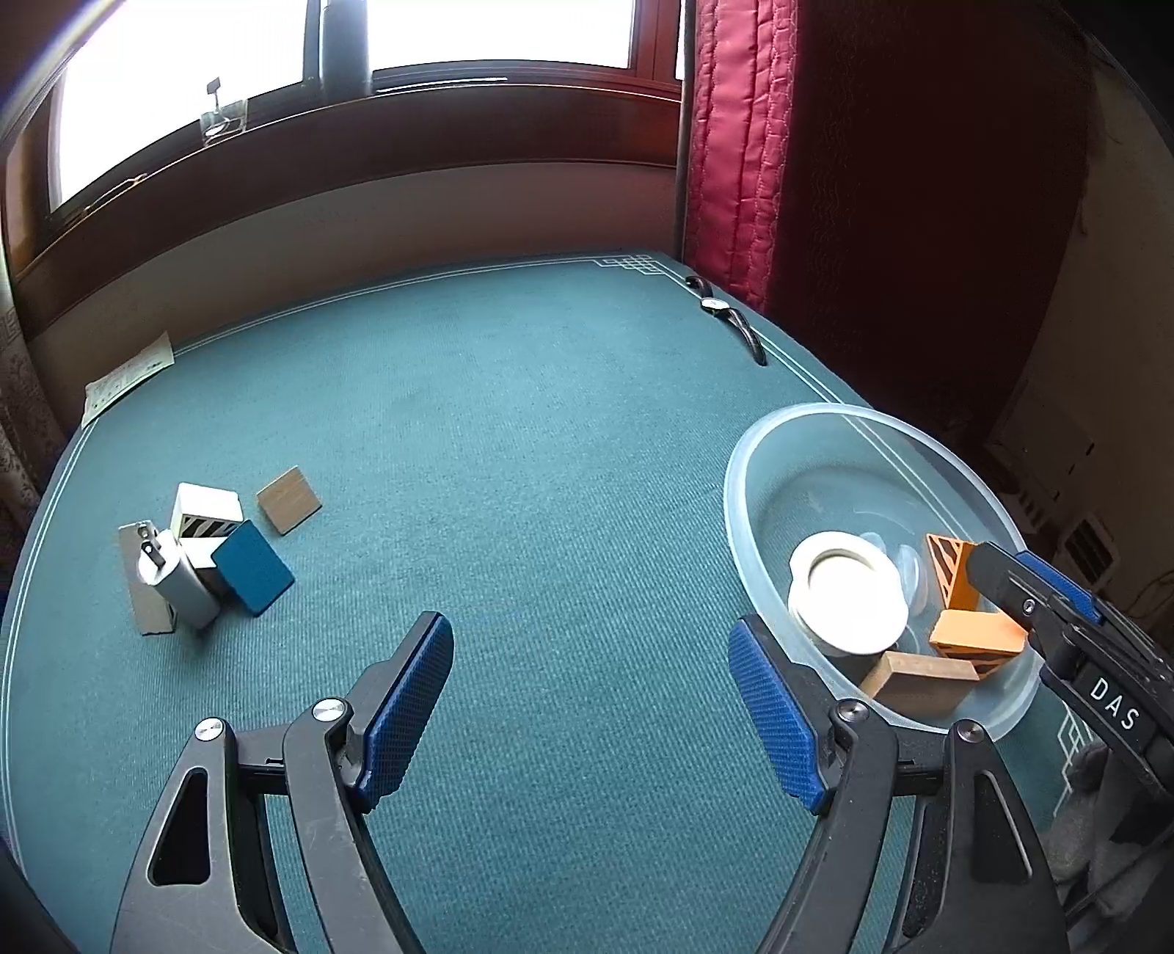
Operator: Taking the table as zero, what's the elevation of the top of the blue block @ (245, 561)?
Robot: ~1.0 inches
